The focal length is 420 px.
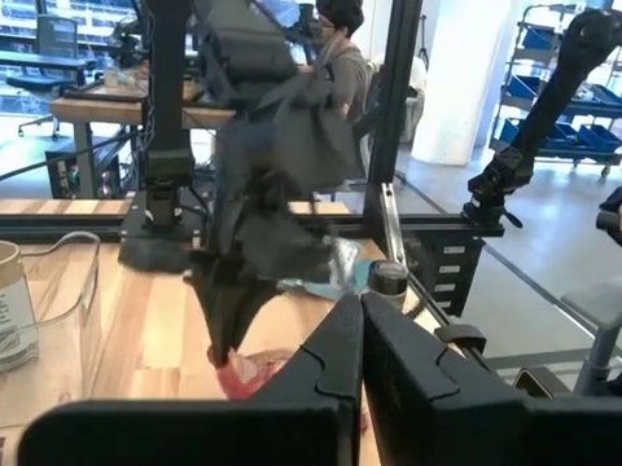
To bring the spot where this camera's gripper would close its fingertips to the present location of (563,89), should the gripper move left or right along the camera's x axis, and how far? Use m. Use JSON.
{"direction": "right", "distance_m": 0.381}

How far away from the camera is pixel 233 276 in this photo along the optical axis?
336 millimetres

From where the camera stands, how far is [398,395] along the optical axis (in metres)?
0.071

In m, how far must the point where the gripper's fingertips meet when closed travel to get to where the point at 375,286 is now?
0.341

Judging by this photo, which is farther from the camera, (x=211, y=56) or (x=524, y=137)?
(x=524, y=137)

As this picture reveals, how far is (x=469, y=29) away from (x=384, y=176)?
138.44 inches

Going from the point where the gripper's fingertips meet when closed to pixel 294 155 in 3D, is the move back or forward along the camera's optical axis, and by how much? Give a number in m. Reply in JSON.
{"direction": "forward", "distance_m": 0.160}

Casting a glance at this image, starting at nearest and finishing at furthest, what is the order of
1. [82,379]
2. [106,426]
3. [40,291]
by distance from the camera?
[106,426] → [82,379] → [40,291]

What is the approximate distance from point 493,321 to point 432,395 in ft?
7.192

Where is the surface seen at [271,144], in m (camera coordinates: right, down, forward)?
(-0.025, -0.057, 0.271)

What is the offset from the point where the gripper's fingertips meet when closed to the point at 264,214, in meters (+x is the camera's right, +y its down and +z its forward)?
(-0.048, -0.034, 0.204)

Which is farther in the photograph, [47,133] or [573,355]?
[47,133]

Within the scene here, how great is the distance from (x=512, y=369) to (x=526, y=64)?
3211mm

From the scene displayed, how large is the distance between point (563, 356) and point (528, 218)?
1.833 m

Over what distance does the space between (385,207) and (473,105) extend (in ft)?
11.616

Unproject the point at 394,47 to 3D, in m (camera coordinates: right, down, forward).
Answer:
(0.128, -0.284, 0.636)

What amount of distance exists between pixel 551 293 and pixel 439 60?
2.332 m

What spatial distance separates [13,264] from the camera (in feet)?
1.271

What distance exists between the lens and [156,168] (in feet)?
1.997

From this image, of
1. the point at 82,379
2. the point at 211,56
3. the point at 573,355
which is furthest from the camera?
the point at 573,355

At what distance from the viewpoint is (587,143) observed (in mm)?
4211

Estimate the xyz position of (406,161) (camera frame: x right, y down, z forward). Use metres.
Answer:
(0.955, -0.717, 4.161)

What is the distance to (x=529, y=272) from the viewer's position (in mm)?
2513

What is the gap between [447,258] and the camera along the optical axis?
0.809 metres

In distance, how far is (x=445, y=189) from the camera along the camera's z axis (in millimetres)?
3506

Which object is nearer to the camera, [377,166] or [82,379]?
[82,379]

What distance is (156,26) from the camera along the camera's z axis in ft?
1.665
